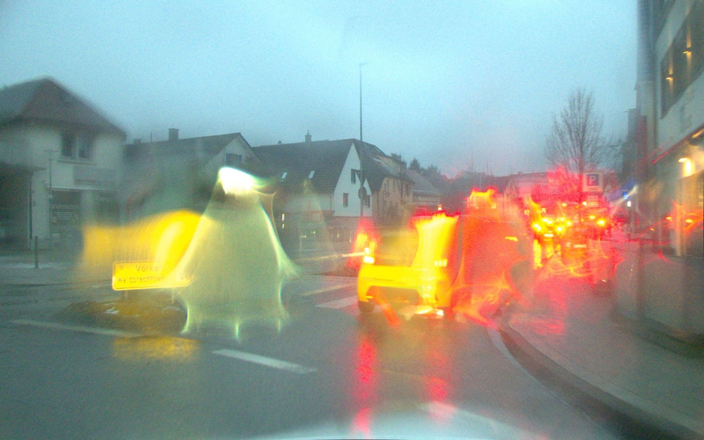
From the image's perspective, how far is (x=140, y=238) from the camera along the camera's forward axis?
35.8 m

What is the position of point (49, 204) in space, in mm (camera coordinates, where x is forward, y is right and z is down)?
(30411, -15822, -571)

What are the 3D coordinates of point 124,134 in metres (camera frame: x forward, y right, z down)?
(35.06, -13.83, -4.62)

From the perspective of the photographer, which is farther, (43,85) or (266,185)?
(266,185)

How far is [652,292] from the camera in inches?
309

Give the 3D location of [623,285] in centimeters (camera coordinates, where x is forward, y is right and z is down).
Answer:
(892, 401, 99)

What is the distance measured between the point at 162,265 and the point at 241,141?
3748 centimetres

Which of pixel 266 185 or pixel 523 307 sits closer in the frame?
pixel 523 307

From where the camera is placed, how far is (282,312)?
10387 millimetres

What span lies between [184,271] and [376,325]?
11.1 feet

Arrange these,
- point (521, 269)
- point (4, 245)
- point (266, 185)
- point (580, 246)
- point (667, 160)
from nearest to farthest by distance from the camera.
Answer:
point (667, 160) < point (521, 269) < point (580, 246) < point (4, 245) < point (266, 185)

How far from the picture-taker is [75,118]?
33.1 m

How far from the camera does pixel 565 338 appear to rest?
25.4 feet

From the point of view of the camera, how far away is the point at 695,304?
21.1 feet

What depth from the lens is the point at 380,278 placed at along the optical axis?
32.0 ft

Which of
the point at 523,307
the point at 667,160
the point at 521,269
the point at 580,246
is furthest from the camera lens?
the point at 580,246

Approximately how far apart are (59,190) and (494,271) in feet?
76.8

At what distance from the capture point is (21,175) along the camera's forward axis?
97.7 feet

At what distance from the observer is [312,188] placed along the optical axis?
58.9 metres

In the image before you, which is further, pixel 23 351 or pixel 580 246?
pixel 580 246

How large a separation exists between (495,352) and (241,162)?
40.9 metres

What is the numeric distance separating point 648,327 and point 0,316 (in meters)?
9.63

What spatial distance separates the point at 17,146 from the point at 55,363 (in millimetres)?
28901
